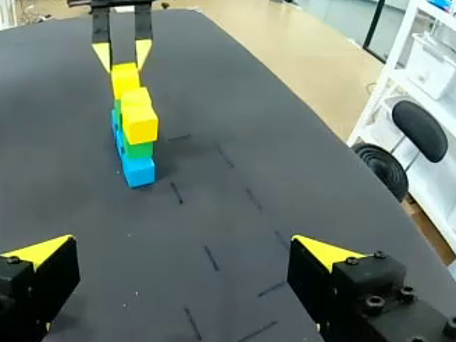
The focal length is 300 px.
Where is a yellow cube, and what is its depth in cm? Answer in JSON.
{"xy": [139, 118], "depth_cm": 29.0}
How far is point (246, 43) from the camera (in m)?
2.633
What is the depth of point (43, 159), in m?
0.346
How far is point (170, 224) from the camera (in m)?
0.305
